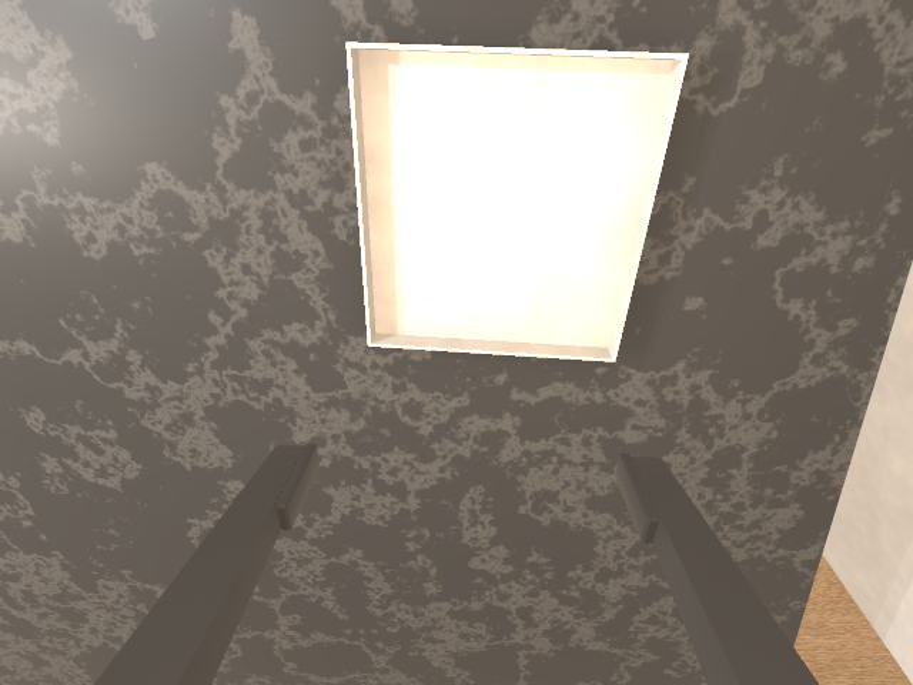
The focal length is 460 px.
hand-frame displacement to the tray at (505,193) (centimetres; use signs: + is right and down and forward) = +2.3, -1.8, +25.6
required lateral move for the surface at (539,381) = right
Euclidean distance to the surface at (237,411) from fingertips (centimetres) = 40.2
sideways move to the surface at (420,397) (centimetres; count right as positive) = -4.5
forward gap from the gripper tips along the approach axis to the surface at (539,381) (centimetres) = 26.6
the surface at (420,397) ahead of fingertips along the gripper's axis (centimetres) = 27.1
